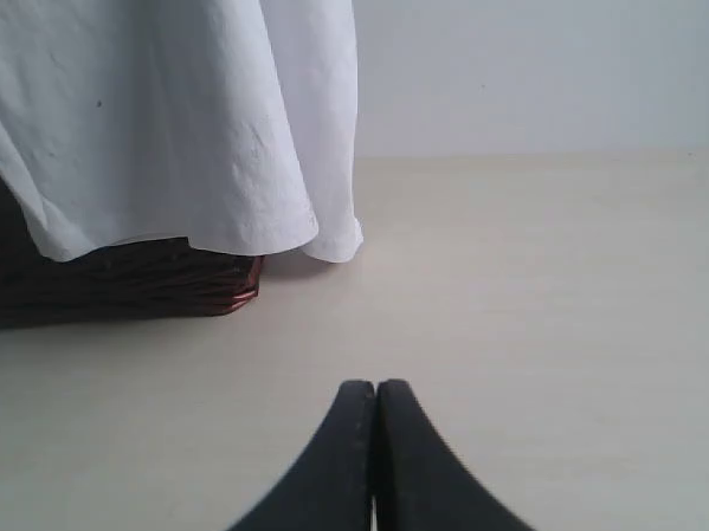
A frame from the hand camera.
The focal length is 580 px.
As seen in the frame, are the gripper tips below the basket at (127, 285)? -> yes
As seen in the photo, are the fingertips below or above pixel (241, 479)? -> above
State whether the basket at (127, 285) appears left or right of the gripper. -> left
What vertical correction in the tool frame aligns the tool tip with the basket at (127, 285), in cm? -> down 9.3
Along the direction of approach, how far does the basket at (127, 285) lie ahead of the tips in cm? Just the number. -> 29.4
